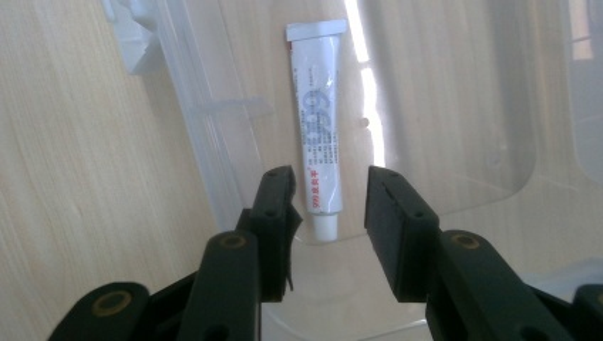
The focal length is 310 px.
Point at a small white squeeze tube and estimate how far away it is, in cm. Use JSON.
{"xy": [317, 121], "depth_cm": 17.6}
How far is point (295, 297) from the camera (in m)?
0.214
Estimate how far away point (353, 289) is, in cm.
21.4
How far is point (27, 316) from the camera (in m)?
0.208
